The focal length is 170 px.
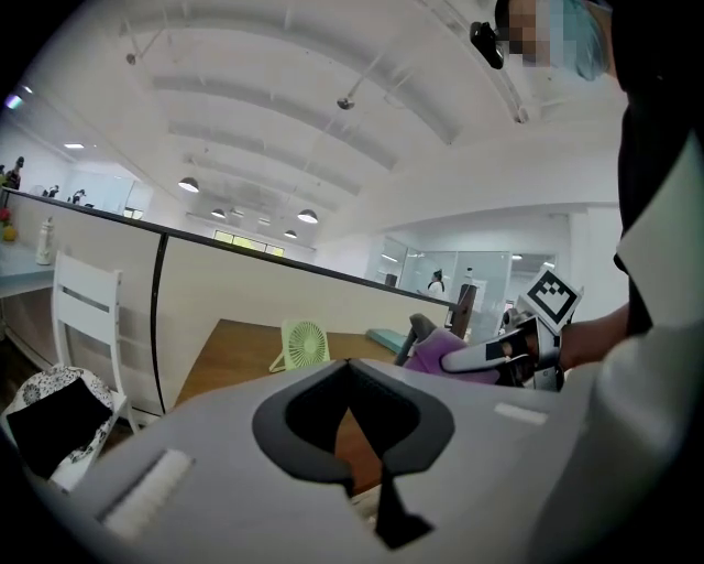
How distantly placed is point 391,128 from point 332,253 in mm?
3714

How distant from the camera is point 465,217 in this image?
2050 mm

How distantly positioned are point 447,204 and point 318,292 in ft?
8.055

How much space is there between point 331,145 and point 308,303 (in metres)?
3.622

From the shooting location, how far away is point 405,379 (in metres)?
0.077

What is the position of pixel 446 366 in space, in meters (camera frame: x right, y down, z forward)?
(0.121, 0.108, 0.177)

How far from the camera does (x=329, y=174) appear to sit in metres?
3.744

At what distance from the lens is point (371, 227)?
3741 mm

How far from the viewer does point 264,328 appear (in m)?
0.580

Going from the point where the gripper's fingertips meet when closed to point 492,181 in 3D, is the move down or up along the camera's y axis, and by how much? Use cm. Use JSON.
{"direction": "up", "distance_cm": 130.9}

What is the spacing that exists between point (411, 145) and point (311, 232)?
414.6 cm

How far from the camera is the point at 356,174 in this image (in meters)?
3.627

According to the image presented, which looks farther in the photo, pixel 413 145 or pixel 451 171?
pixel 413 145

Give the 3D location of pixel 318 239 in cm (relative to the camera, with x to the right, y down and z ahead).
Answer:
(-108.4, -141.4, 565.3)

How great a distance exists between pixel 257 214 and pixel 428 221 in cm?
539.1

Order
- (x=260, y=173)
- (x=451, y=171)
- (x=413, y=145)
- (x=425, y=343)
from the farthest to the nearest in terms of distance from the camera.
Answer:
(x=260, y=173) > (x=413, y=145) > (x=451, y=171) > (x=425, y=343)

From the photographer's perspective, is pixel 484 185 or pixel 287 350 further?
pixel 484 185

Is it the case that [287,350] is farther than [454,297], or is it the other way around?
[454,297]

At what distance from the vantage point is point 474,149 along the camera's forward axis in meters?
1.728

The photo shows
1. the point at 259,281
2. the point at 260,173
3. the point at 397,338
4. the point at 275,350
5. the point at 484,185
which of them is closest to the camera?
the point at 275,350

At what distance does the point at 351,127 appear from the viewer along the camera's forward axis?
2400 mm

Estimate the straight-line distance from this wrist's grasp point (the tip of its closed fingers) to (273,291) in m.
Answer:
0.594

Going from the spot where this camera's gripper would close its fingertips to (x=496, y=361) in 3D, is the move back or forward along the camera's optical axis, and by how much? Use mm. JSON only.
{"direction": "forward", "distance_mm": 28}

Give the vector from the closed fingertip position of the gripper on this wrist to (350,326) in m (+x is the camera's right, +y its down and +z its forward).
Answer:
(-0.004, 0.179, 0.700)

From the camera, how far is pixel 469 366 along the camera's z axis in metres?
0.158

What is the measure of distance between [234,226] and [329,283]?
5949 mm

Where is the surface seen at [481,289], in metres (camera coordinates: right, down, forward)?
(2.904, 0.202, 3.099)
